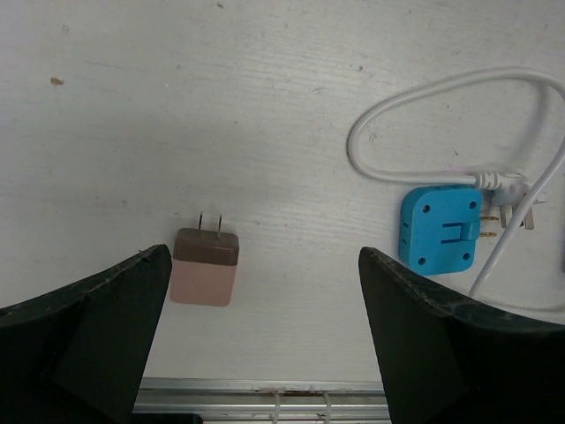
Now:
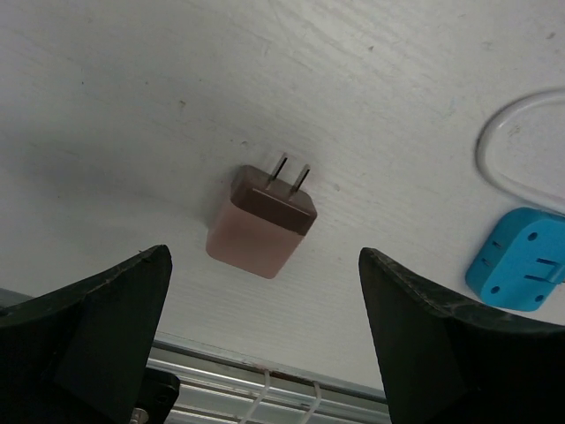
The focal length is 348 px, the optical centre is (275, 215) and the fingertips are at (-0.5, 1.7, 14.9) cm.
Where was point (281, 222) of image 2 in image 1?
[214, 260]
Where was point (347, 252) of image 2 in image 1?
[288, 268]
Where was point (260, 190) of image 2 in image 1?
[191, 242]
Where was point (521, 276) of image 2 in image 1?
[437, 243]
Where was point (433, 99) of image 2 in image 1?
[297, 138]
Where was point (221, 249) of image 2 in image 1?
[179, 294]
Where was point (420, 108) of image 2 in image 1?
[291, 147]
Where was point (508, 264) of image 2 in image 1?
[419, 237]
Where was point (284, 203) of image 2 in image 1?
[211, 247]
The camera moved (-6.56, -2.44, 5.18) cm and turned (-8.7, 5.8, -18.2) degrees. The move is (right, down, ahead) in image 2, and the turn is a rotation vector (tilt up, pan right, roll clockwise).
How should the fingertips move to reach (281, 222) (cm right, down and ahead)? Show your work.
Same point in image 1: (214, 260)
Lens distortion: small
Corrected for the turn = (214, 260) rotated by (8.7, -5.8, 18.2) degrees = (175, 181)
Parallax in x = 175 - 281 = -106 px
Pixels from centre = 175 - 275 = -100 px
Depth = (focal length * move right - pixels from centre * move ahead) / parallax = (348 * (-6.56) - (-100) * 5.18) / (-106) = (-2282.88 - (-518)) / (-106) = -1764.88 / (-106) = 16.6 cm
Right of the camera = (x - centre x) * depth / focal length = (281 - 275) * 16.6 / 348 = 0.3 cm
Down from the camera = (y - centre y) * depth / focal length = (222 - 215) * 16.6 / 348 = 0.3 cm
From the fingertips = (right, down, depth) - fingertips = (0.3, 0.3, 16.6) - (-0.5, 1.7, 14.9) = (0.8, -1.4, 1.7) cm
Would closing now pinch that exact spot? no
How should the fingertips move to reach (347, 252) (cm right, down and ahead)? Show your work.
Same point in image 1: (288, 268)
Lens distortion: small
Corrected for the turn = (288, 268) rotated by (8.7, -5.8, 18.2) degrees = (245, 212)
Parallax in x = 245 - 347 = -102 px
Pixels from centre = 245 - 275 = -30 px
Depth = (focal length * move right - pixels from centre * move ahead) / parallax = (348 * (-6.56) - (-30) * 5.18) / (-102) = (-2282.88 - (-155.4)) / (-102) = -2127.48 / (-102) = 20.9 cm
Right of the camera = (x - centre x) * depth / focal length = (347 - 275) * 20.9 / 348 = 4.3 cm
Down from the camera = (y - centre y) * depth / focal length = (252 - 215) * 20.9 / 348 = 2.2 cm
From the fingertips = (right, down, depth) - fingertips = (4.3, 2.2, 20.9) - (-0.5, 1.7, 14.9) = (4.8, 0.5, 6.0) cm
Would closing now pinch that exact spot? no
